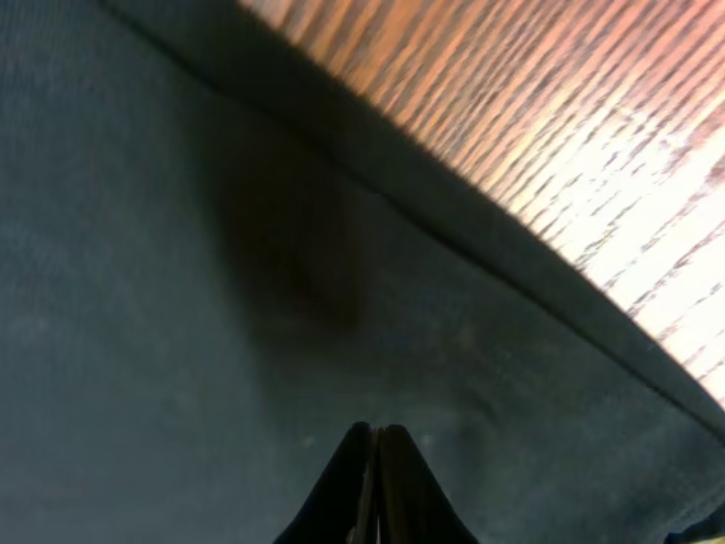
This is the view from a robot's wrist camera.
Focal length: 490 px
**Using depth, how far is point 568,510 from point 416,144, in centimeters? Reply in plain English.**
Around 12.9 centimeters, point to point.

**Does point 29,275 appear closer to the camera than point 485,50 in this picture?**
Nope

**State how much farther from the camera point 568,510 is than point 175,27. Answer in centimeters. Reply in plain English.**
That's about 6.7 centimeters.

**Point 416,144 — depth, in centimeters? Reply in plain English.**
Close to 9.6 centimeters.

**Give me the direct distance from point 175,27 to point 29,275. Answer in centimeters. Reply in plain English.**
That's roughly 6.8 centimeters.

